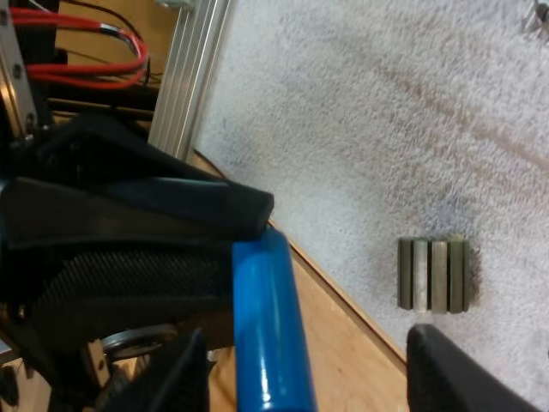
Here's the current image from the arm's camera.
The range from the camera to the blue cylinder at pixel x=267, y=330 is 0.13 meters.
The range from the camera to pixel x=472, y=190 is 0.31 meters.
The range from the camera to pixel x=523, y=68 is 0.28 meters.
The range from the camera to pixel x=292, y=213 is 0.44 meters.
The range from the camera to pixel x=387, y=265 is 0.36 meters.
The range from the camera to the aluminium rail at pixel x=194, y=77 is 0.55 meters.
